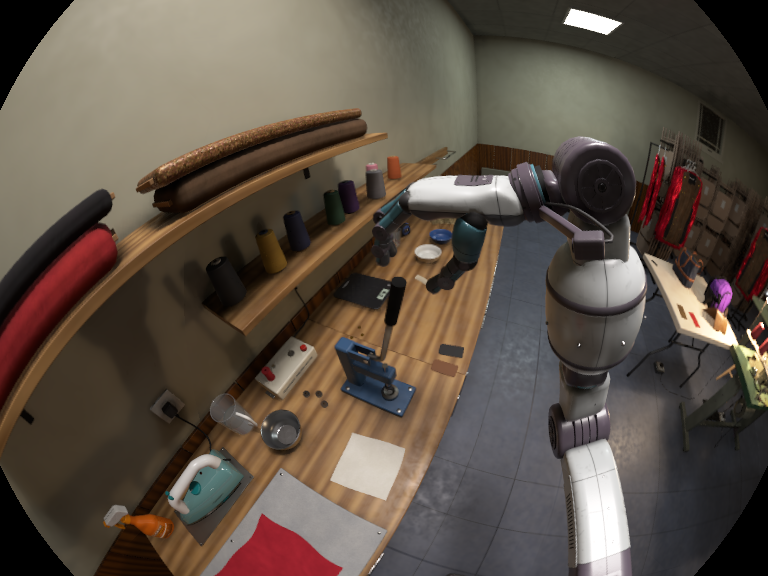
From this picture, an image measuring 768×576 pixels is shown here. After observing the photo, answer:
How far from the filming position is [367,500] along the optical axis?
460mm

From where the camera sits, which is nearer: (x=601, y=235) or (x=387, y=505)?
(x=601, y=235)

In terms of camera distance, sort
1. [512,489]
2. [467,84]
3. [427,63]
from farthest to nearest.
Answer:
1. [467,84]
2. [427,63]
3. [512,489]

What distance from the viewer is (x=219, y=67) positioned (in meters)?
0.371

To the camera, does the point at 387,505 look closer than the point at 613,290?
No

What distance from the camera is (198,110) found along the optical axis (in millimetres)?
386

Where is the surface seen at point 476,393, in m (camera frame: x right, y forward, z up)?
(0.611, 1.510, -0.697)

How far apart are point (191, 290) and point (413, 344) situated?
68.4cm

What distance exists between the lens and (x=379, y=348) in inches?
32.41

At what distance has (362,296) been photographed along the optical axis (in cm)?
100.2

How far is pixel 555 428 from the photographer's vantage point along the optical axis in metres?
0.339

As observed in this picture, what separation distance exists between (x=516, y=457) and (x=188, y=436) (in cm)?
160.2

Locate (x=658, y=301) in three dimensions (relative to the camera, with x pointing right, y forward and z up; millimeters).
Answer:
(3251, 1748, -160)

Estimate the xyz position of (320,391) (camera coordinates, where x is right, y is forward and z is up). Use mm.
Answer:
(-190, 704, -310)

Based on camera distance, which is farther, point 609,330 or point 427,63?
point 427,63

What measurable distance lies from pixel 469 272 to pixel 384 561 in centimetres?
155.2

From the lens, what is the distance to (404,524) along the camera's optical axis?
932 millimetres

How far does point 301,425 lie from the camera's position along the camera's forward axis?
62.8 centimetres

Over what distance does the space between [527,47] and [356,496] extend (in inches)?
197.39

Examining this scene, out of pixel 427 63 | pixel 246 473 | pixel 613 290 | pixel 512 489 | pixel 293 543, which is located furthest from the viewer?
pixel 427 63

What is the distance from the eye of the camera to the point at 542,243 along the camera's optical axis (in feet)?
9.181

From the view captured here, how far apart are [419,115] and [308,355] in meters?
1.626

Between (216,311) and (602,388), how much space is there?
2.590ft
